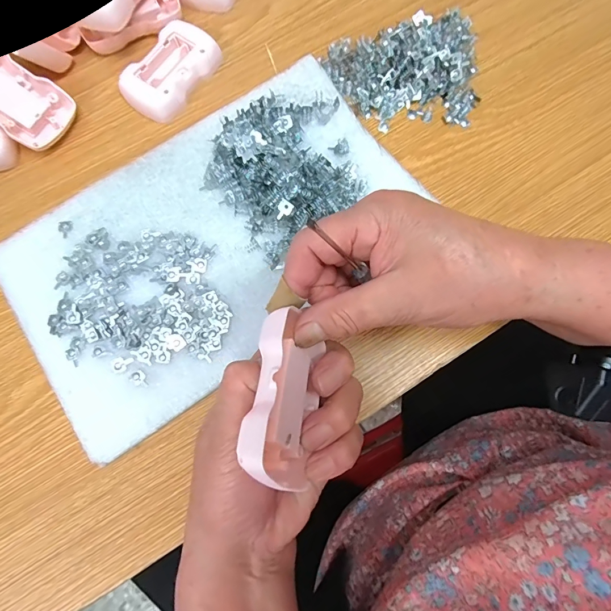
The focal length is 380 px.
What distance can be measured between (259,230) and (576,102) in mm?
298

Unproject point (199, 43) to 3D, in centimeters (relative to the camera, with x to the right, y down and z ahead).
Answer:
(-8.9, -22.0, 31.8)

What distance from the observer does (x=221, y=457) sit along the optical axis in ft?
0.608

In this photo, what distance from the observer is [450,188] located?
0.308 meters

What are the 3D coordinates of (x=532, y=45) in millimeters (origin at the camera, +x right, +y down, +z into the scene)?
(204, -234, 341)

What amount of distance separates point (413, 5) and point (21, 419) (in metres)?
0.469

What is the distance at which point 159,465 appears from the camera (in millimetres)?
263

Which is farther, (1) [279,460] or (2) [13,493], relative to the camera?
(2) [13,493]

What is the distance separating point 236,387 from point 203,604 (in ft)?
0.385

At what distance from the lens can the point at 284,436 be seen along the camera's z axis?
0.182m

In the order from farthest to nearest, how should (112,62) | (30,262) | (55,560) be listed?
(112,62), (30,262), (55,560)

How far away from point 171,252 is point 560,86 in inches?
14.18

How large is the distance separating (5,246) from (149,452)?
192 mm

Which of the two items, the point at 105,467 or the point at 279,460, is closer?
the point at 279,460

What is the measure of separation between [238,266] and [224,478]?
0.152m

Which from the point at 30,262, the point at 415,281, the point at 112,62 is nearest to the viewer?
the point at 415,281

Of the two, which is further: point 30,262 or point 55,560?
point 30,262

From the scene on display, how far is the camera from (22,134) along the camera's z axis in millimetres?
302

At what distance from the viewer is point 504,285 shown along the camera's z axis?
0.176m

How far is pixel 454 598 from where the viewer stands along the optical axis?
0.222 m

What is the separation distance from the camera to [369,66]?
1.050 feet

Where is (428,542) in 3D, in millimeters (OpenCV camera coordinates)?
(85, 164, 262)

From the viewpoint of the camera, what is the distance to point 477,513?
0.260 m
